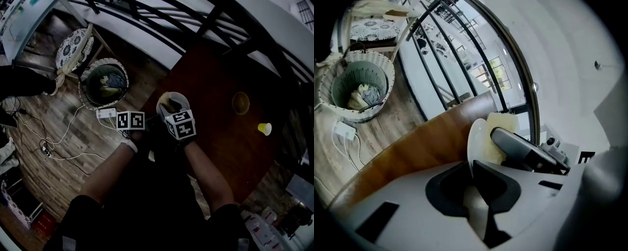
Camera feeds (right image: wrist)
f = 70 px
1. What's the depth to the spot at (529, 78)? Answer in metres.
About 0.345 metres from the camera.
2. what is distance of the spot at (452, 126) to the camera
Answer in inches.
Somewhere near 4.4 inches.
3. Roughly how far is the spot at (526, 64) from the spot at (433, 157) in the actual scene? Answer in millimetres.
It's about 611 millimetres.
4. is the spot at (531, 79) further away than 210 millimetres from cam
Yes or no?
Yes.
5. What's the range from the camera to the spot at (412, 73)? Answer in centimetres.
57.2 centimetres from the camera.
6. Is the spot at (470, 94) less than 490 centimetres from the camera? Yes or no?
Yes.
